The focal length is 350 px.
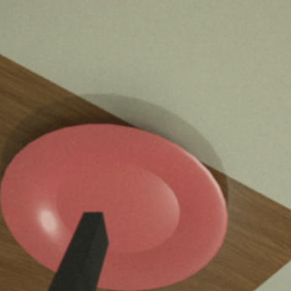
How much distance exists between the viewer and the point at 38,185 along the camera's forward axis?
27.4cm

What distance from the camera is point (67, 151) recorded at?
0.827 ft

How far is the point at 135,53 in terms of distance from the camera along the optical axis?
220mm

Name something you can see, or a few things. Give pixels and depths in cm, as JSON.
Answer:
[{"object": "plate", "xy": [133, 195], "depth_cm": 27.7}]

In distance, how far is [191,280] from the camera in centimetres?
33.2

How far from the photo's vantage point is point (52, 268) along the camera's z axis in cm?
31.8

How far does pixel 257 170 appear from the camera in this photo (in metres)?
0.254

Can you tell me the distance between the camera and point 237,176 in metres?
0.260

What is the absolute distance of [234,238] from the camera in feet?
0.967
